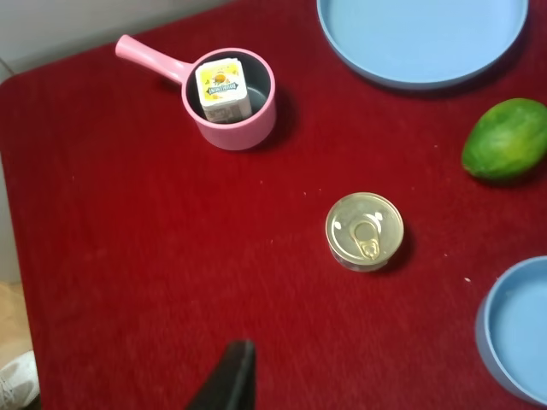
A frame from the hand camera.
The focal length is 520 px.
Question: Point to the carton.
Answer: (223,85)

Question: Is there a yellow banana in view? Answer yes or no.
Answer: no

